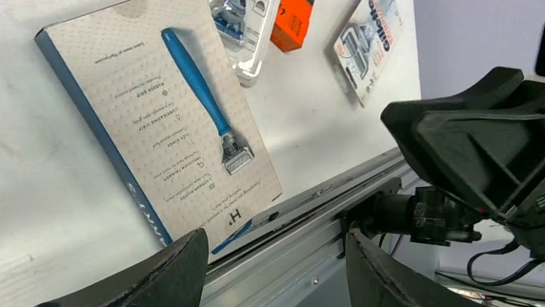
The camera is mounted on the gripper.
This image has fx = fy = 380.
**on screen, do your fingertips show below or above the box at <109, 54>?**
Below.

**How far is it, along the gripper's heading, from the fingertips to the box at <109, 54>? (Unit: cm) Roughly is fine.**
14 centimetres.

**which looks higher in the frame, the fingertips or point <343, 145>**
Point <343, 145>.

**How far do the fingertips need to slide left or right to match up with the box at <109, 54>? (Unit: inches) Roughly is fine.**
5 inches left.

